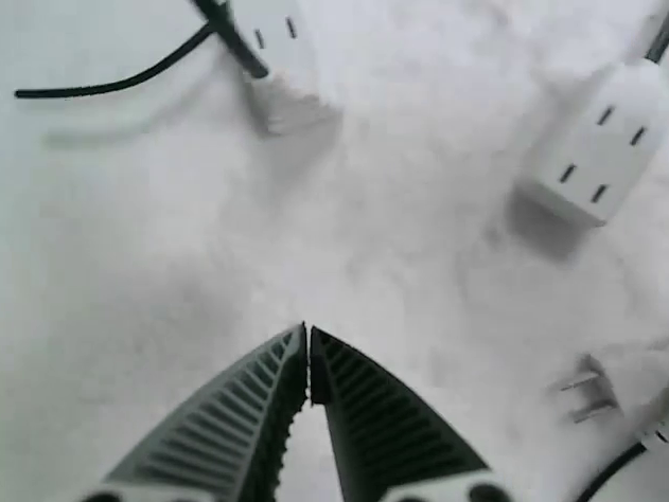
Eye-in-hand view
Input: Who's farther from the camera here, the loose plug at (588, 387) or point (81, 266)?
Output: point (81, 266)
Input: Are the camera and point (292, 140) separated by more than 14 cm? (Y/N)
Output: Y
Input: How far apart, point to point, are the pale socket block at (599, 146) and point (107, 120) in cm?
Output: roughly 18.9 cm
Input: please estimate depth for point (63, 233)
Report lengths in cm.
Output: roughly 21.2 cm
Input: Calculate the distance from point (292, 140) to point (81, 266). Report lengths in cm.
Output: roughly 10.9 cm
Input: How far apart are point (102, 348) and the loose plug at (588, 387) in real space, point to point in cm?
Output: roughly 20.1 cm
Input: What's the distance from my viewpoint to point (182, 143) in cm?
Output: roughly 19.9 cm
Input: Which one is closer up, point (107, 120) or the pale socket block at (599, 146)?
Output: the pale socket block at (599, 146)
